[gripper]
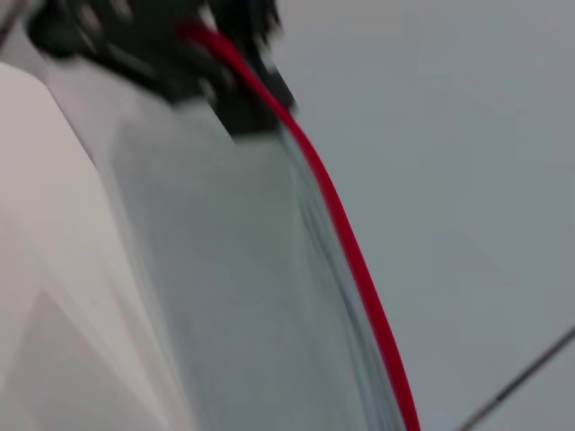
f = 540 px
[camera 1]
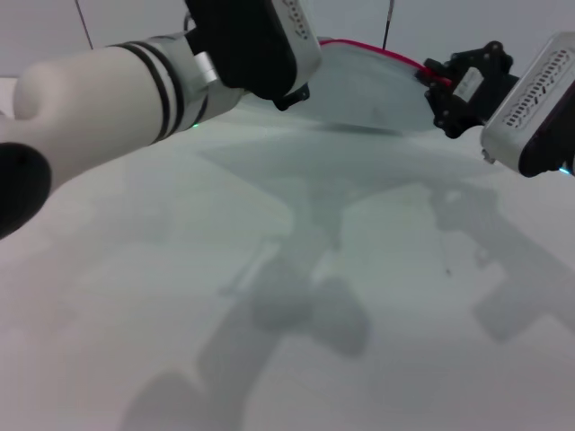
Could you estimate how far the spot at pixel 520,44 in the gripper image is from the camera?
Roughly 363 millimetres.
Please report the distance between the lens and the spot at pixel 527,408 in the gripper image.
Roughly 319 millimetres.
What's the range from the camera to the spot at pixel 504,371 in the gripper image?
Roughly 331 millimetres.
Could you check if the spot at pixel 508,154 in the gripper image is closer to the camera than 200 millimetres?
Nope.
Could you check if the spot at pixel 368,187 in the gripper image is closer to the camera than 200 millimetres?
Nope.
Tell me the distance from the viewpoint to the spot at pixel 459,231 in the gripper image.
Roughly 362 millimetres.
